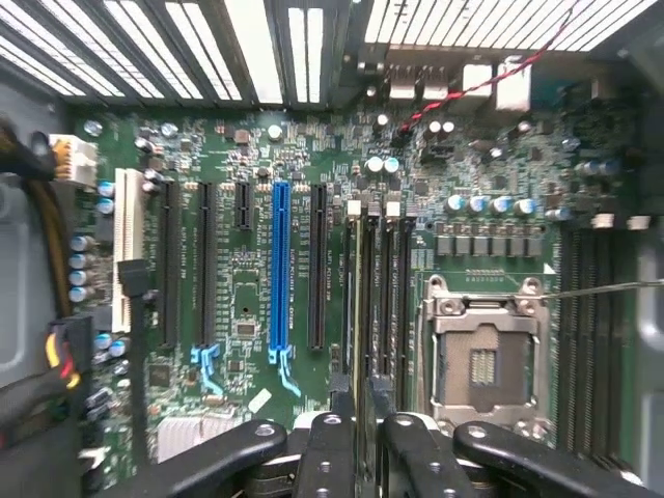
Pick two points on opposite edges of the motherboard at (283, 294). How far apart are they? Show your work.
Real size ≈ 26.8 cm
Edges: (71, 297), (550, 292)
Size in the image = √((550 - 71)² + (297 - 292)²) = 479 px
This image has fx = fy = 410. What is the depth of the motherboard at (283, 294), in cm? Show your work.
Depth = focal length · real size / size in the image = 410 · 26.8 / 479 = 22.9 cm
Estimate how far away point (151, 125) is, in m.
0.227
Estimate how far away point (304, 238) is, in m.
0.231
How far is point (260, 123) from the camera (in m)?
0.230
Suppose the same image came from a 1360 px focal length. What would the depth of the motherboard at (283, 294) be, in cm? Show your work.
Depth = focal length · real size / size in the image = 1360 · 26.8 / 479 = 76.1 cm
